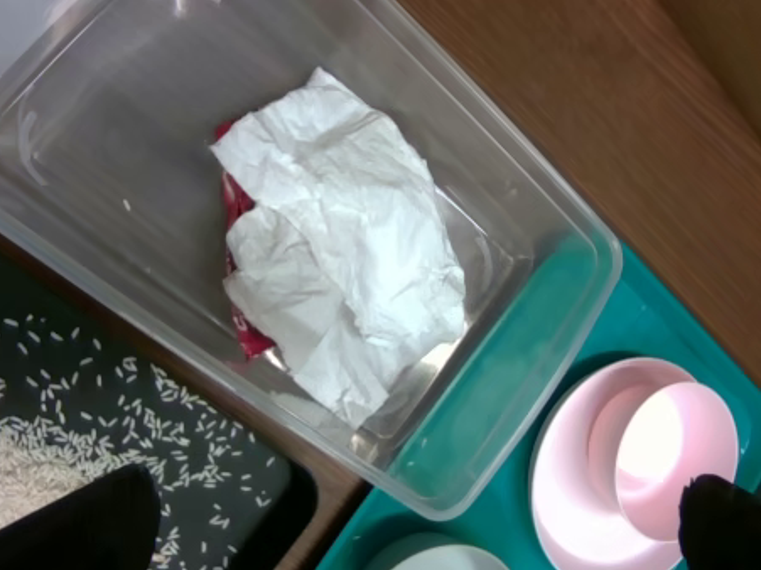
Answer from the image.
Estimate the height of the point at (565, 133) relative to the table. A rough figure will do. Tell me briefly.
It's 0in up.
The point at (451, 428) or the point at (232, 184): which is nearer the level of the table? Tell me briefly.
The point at (451, 428) is lower.
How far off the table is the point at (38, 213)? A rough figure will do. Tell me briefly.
It's 0in up.
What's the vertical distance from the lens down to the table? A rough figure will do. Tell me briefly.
It's 14in up.
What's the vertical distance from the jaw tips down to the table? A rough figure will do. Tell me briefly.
The tips are 10in up.
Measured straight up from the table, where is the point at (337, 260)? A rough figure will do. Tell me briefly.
Its height is 2in.
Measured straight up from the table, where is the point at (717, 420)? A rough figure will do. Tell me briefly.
Its height is 1in.
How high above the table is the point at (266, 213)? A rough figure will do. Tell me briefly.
Its height is 2in.
